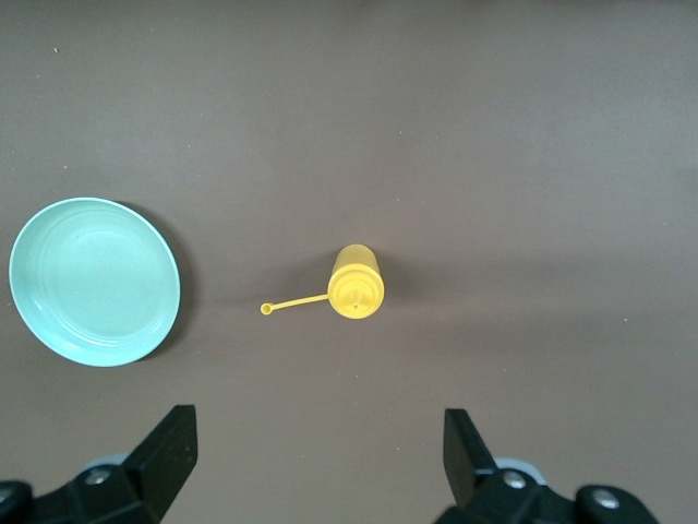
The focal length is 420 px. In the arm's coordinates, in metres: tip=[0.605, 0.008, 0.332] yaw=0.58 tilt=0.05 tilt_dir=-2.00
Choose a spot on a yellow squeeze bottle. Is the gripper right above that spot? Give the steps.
Yellow squeeze bottle: at (354, 295)
Going straight down, the gripper lands at: (345, 305)
Gap right in the picture ~ 0.008 m
Gap up in the picture ~ 0.009 m
Picture right, in the arm's axes = (cos(yaw), sin(yaw)) = (cos(0.58), sin(0.58)) = (0.836, 0.548)
Picture up, in the arm's axes = (-sin(yaw), cos(yaw)) = (-0.548, 0.836)
Move = gap right * picture right + gap up * picture up = 0.008 * (0.836, 0.548) + 0.009 * (-0.548, 0.836) = (0.002, 0.012) m
Target = tip + move = (0.605, 0.008) + (0.002, 0.012) = (0.607, 0.020) m
Distance to move = sqrt(0.002**2 + 0.012**2) = 0.012 m
Lined up (within 0.02 m)? 0.012 < 0.02, so yes
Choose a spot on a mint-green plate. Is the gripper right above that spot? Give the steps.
Mint-green plate: at (95, 277)
Going straight down, the gripper lands at: (345, 305)
Gap right in the picture ~ -0.306 m
Gap up in the picture ~ 0.001 m
Picture right, in the arm's axes = (cos(yaw), sin(yaw)) = (cos(0.58), sin(0.58)) = (0.836, 0.548)
Picture up, in the arm's axes = (-sin(yaw), cos(yaw)) = (-0.548, 0.836)
Move = gap right * picture right + gap up * picture up = -0.306 * (0.836, 0.548) + 0.001 * (-0.548, 0.836) = (-0.256, -0.167) m
Target = tip + move = (0.605, 0.008) + (-0.256, -0.167) = (0.349, -0.159) m
Distance to move = sqrt((-0.256)**2 + (-0.167)**2) = 0.306 m
Lined up (within 0.02 m)? 0.306 >= 0.02, so no
